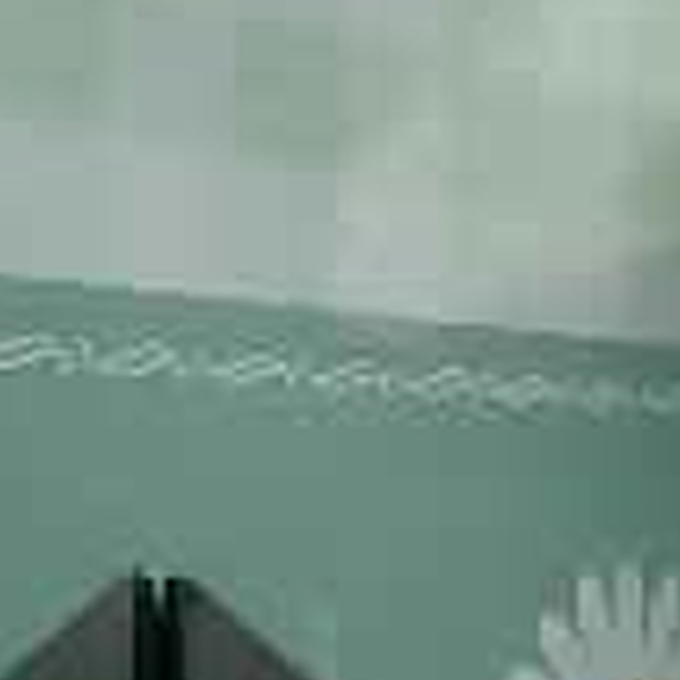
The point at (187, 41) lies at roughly 40 centimetres from the camera.
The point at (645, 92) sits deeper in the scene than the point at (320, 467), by 9 centimetres.
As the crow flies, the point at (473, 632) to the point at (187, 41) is 19 centimetres.
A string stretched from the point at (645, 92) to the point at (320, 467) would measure 18 centimetres.
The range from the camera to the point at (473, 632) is 45 centimetres.
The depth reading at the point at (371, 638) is 43 centimetres.
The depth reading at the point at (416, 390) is 44 centimetres.
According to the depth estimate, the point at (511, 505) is 46 centimetres from the camera.
